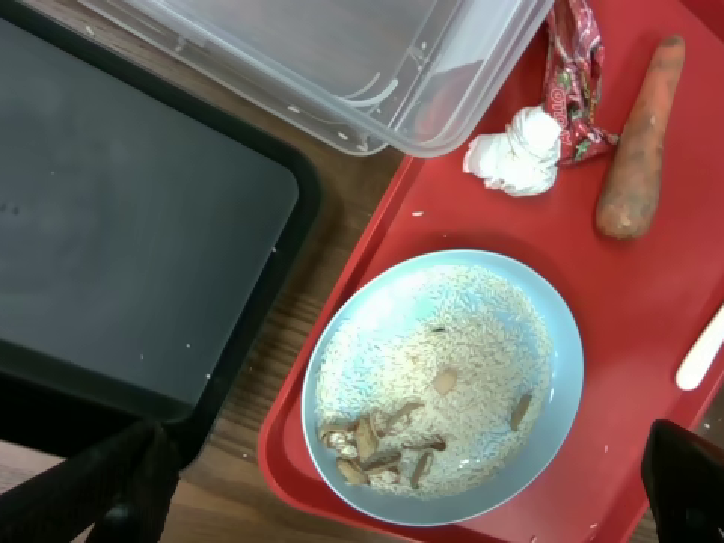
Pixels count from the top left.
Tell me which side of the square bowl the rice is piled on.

The bowl is round, not square.

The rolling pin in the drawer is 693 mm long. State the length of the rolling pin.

693 mm.

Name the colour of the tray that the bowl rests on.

Red.

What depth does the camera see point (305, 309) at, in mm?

The camera sees point (305, 309) at a depth of 295 millimeters.

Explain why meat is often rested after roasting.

Resting lets the juices settle back through the meat, so less runs out when it is carved.

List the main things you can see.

Bowl of rice with brown pieces, carrot, red tray, black tray, clear plastic container, crumpled white item, red wrapper, white handle-like object.

